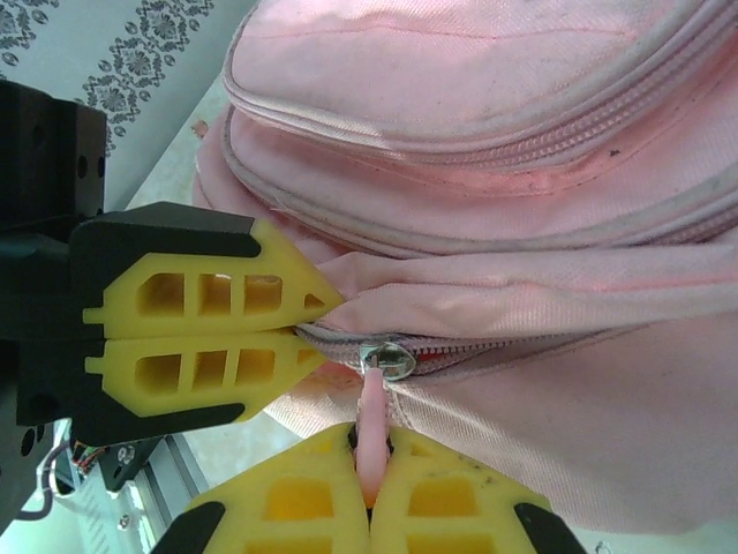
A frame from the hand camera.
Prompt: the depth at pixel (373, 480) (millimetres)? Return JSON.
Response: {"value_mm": 70}

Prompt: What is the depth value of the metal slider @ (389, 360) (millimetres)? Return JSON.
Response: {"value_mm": 105}

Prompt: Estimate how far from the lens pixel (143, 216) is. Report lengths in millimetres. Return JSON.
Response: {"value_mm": 105}

